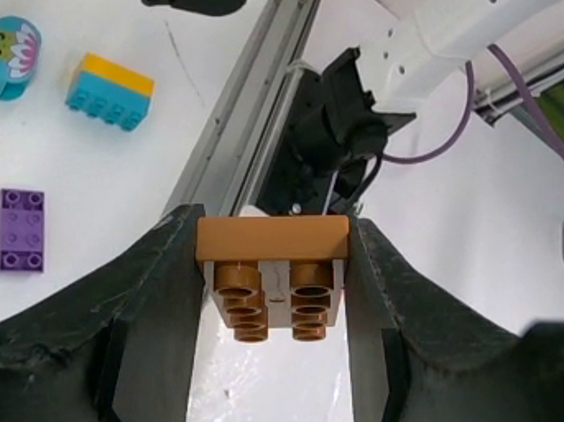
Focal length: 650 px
Do you know how wide the blue-and-yellow brick seen at (110, 91) is?
A. 67 millimeters
B. 316 millimeters
C. 146 millimeters
-> A
I want to know how far the orange-brown brick seen at (272, 242) is from the camera.
A. 202 millimeters
B. 133 millimeters
-> B
From this vantage point, how far off is the purple brick seen at (20, 229)?
A. 1017 millimeters
B. 2216 millimeters
C. 467 millimeters
-> C
